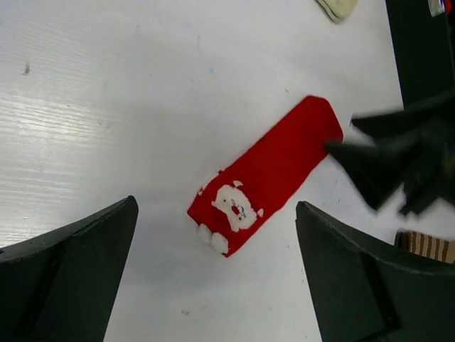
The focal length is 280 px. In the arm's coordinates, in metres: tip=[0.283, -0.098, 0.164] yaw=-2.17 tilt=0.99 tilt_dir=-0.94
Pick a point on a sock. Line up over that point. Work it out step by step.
Sock: pixel (229, 208)
Where the gripper would land: (154, 192)
Error right in the image ~ 0.087 m
Error up in the image ~ -0.019 m
Image right, in the arm's axes = (cos(yaw), sin(yaw)) = (cos(-2.17), sin(-2.17)) = (-0.564, -0.826)
Image up, in the arm's axes = (-sin(yaw), cos(yaw)) = (0.826, -0.564)
Move = error right * image right + error up * image up = 0.087 * (-0.564, -0.826) + (-0.019) * (0.826, -0.564) = (-0.065, -0.061) m
Target = tip + move = (0.283, -0.098) + (-0.065, -0.061) = (0.218, -0.159) m
Distance to move = sqrt((-0.065)**2 + (-0.061)**2) = 0.089 m
Lined up already (within 0.02 m)? 0.089 >= 0.02, so no
